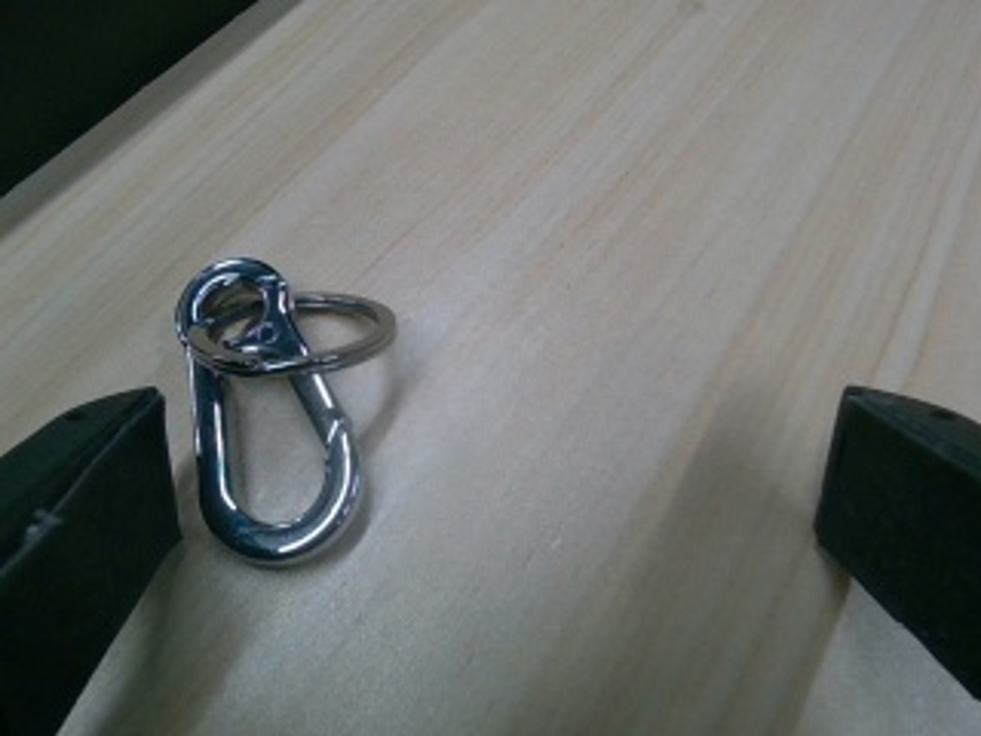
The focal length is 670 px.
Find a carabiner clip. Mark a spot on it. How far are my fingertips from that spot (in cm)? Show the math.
Where the fingertips would meet: at (486, 412), depth ≈ 11.4 cm
Carabiner clip: at (237, 292), depth ≈ 11.0 cm
Ahead = object depth - fingertip depth = 11.0 - 11.4 = -0.4 cm
Right of the fingertips ≈ -4.1 cm
Down from the fingertips ≈ -2.0 cm
Straight-line distance = √(ahead² + right² + down²) = √((-0.4)² + (-4.1)² + (-2.0)²) = 4.6 cm
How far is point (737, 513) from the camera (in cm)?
9.9
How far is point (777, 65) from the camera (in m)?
0.141
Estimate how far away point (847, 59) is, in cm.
14.3
